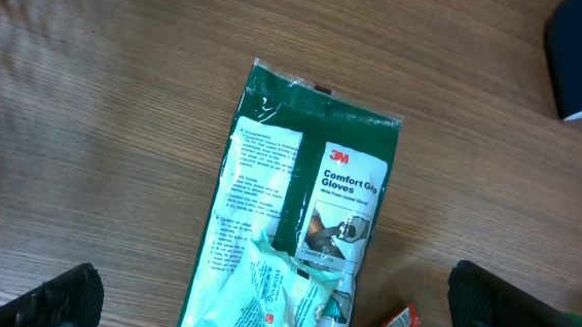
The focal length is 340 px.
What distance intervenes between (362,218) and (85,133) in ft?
0.717

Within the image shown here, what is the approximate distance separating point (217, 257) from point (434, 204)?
0.634ft

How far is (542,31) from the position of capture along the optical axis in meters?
0.345

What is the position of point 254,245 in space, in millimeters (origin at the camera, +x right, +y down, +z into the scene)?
(-26, 57, 233)

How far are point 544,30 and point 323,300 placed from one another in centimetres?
34.7

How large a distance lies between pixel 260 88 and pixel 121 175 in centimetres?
12.2

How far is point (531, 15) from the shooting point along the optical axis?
0.343 metres

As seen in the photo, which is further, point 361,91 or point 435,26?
point 435,26

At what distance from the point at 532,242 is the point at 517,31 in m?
0.206

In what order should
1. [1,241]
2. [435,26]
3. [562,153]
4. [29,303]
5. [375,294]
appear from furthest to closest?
[562,153]
[435,26]
[375,294]
[1,241]
[29,303]

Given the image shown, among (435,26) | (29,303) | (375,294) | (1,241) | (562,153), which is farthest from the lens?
(562,153)

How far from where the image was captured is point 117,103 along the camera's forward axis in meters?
0.244

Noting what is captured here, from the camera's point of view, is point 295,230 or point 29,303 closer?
point 29,303

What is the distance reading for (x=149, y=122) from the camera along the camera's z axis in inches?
9.78

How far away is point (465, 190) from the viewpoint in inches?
12.16

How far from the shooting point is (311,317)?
0.728 ft

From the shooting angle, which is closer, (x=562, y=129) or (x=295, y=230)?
(x=295, y=230)

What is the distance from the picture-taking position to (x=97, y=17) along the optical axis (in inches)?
9.67

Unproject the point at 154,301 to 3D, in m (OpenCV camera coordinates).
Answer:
(-0.100, 0.102, 0.240)

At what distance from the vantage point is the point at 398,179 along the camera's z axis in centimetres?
29.4

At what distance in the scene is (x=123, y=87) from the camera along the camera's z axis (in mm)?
246

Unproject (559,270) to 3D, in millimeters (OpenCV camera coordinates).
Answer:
(257, 103, 327)

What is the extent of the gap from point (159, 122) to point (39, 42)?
0.103 m
